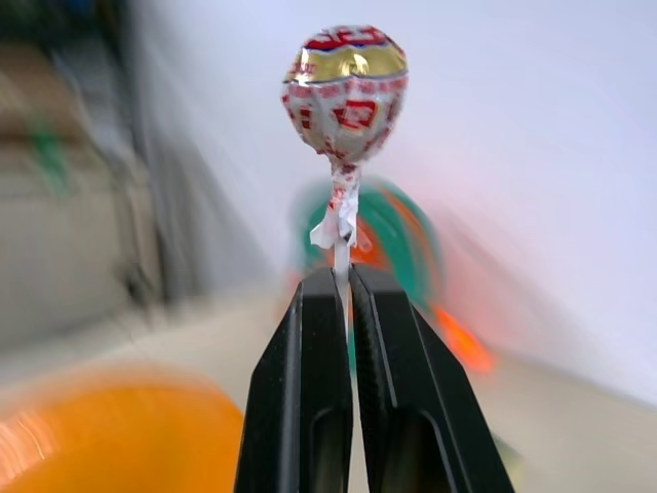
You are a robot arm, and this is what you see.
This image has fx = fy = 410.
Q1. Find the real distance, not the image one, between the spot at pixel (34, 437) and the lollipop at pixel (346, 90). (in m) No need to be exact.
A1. 0.17 m

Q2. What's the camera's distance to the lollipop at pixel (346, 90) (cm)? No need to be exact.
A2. 9 cm

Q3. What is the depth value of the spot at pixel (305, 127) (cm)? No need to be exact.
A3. 10 cm

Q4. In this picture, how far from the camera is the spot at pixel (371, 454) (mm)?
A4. 67 mm

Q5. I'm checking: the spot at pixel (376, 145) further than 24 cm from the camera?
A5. no

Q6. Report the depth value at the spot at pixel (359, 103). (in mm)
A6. 95 mm

